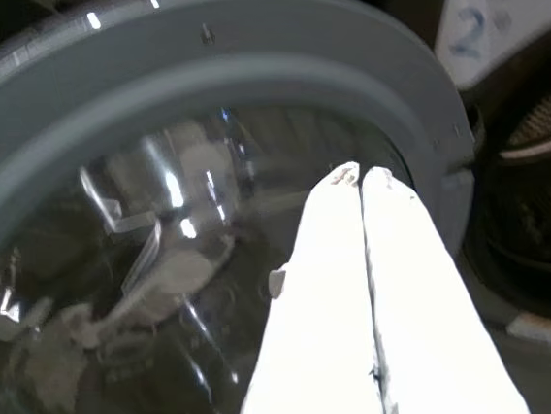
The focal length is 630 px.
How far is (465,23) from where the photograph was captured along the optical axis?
53.1cm

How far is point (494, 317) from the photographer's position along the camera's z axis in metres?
0.827

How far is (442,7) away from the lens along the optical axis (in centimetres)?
51.8

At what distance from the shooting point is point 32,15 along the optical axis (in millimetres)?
548

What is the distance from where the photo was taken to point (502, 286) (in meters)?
0.802
